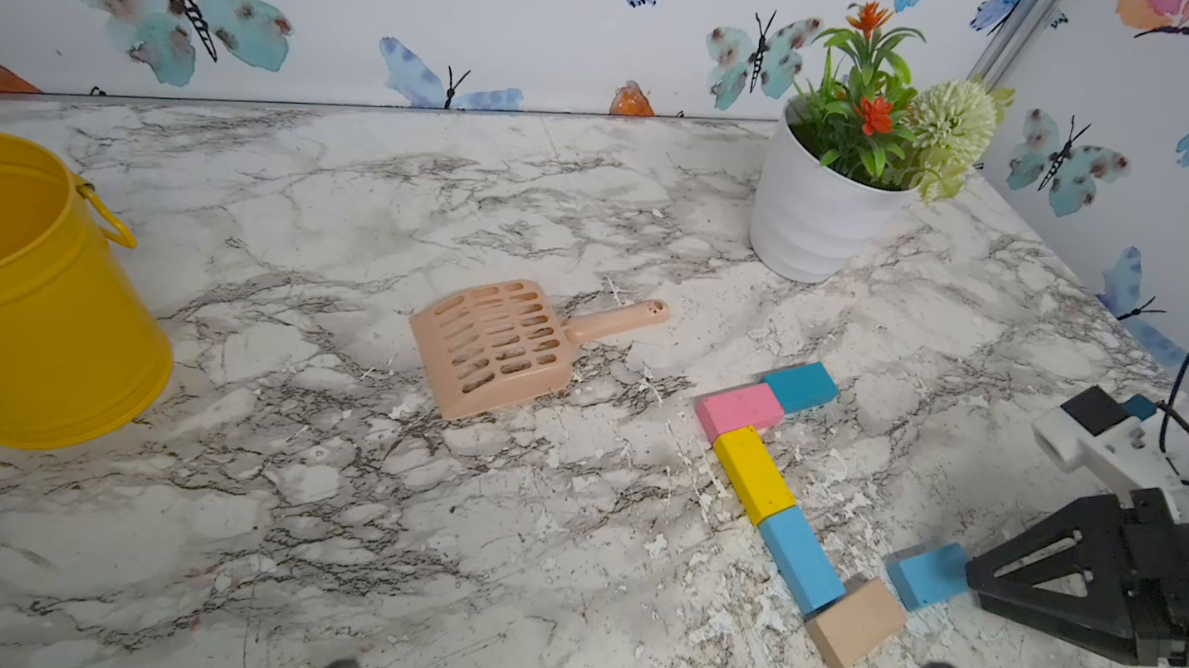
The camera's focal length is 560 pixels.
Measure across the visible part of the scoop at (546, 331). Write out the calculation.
Physical size ~ 18.6 cm
Opposite edges: (425, 365), (659, 301)
Size in pixels = sqrt((659 - 425)**2 + (365 - 301)**2) = 243 px
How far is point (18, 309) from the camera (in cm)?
24.3
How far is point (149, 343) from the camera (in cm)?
31.0
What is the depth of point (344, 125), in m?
0.498
